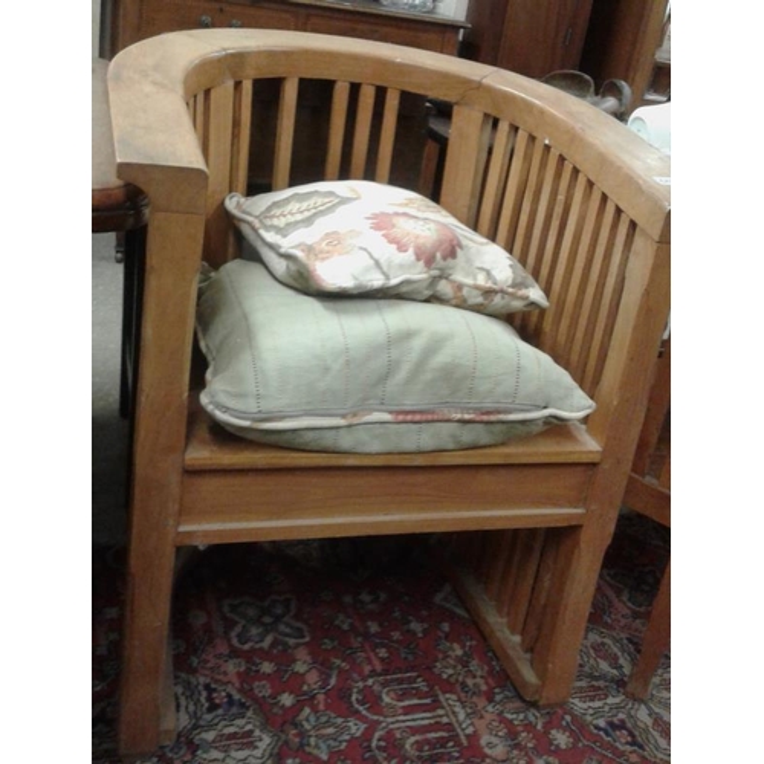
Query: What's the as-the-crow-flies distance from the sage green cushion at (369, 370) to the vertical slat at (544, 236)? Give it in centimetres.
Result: That's roughly 39.1 cm.
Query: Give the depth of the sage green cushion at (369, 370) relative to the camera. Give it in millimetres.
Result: Estimated at 1459 mm.
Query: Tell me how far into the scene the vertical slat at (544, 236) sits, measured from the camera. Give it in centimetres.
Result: Maybe 173.4 cm.
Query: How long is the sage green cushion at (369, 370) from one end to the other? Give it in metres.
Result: I'd say 0.427 m.
